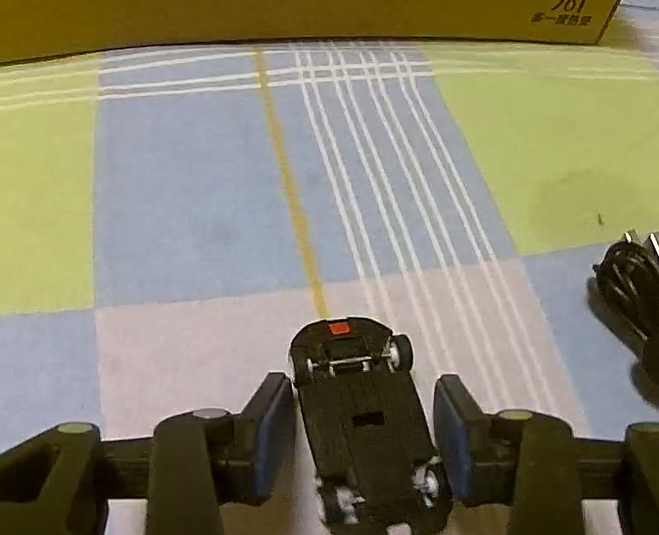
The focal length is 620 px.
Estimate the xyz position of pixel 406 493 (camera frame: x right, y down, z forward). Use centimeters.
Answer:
(1.7, 5.3, 13.6)

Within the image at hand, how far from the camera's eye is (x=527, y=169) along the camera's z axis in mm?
242

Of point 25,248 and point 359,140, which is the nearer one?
point 25,248

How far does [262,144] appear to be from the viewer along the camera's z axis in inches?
9.11

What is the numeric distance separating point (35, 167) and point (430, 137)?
157 mm

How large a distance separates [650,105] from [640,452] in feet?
0.850

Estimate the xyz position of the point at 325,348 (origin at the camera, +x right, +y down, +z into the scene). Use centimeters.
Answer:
(-0.1, 2.2, 16.4)

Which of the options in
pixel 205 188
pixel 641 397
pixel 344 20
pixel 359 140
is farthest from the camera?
pixel 344 20

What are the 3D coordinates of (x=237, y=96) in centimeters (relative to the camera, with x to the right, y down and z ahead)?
(-3.8, -7.0, 24.4)

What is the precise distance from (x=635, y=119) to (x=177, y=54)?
222mm

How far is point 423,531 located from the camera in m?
0.135

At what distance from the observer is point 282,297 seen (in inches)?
7.72

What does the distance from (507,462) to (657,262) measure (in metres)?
0.121

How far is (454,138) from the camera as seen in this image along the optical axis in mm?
247

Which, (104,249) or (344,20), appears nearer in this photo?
(104,249)

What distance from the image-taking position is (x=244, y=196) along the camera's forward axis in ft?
0.711

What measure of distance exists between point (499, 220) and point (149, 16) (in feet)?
0.549

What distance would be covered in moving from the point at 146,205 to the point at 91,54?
94 mm

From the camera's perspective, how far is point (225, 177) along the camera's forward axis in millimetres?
220

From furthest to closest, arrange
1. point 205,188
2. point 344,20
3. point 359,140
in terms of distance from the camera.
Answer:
point 344,20 → point 359,140 → point 205,188

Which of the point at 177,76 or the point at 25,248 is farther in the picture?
the point at 177,76

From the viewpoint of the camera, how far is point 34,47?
0.776ft

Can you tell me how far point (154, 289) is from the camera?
191mm
